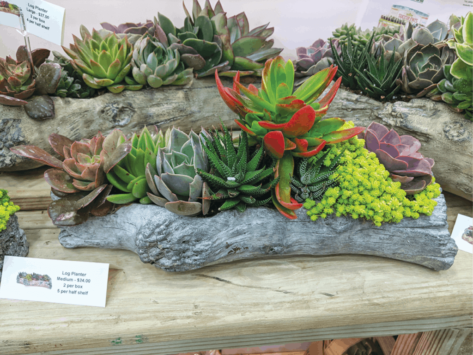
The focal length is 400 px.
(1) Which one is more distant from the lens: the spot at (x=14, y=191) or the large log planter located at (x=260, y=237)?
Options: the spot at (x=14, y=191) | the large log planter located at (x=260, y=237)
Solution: the spot at (x=14, y=191)
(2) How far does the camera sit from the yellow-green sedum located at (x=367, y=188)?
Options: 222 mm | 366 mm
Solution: 366 mm
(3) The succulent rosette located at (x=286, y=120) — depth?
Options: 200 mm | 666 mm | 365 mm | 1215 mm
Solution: 365 mm
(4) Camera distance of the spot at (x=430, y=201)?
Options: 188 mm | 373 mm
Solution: 373 mm
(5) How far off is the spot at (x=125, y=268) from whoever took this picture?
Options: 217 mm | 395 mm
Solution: 395 mm
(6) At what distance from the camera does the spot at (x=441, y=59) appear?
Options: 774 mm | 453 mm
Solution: 453 mm
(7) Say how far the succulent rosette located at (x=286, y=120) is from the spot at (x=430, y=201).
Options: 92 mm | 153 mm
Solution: 153 mm
